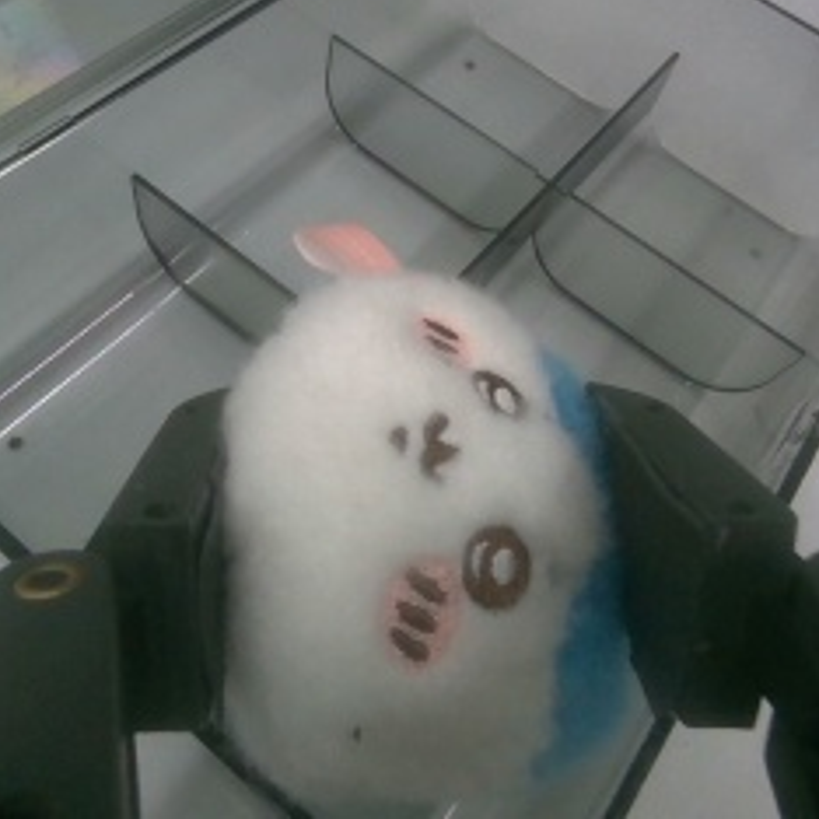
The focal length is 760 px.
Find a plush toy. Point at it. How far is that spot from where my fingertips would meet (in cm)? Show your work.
Where the fingertips would meet: pixel (407, 450), depth: about 11.4 cm
Plush toy: pixel (428, 670), depth: about 6.7 cm
Ahead = object depth - fingertip depth = 6.7 - 11.4 = -4.7 cm
Right of the fingertips: about -0.2 cm
Down from the fingertips: about 1.6 cm
Distance = sqrt(ahead^2 + right^2 + down^2) = sqrt((-4.7)^2 + (-0.2)^2 + 1.6^2) = 5.0 cm
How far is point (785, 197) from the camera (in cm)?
19.0
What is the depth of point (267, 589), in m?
0.07
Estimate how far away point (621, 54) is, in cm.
19.1
